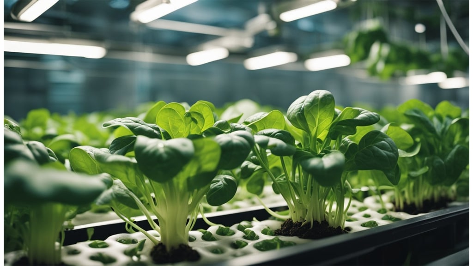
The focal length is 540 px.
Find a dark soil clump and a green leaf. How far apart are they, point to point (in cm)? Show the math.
Dark soil clump: at (307, 230), depth ≈ 65.4 cm
Green leaf: at (48, 185), depth ≈ 45.4 cm
Offset across the image ≈ 25.4 cm
Depth offset = 65.4 - 45.4 = 20.0 cm
Total distance = √(offset across the image² + depth offset²) = √(25.4² + 20.0²) = 32.3 cm
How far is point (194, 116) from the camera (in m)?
0.638
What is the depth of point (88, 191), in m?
0.463
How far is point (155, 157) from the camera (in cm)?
51.3
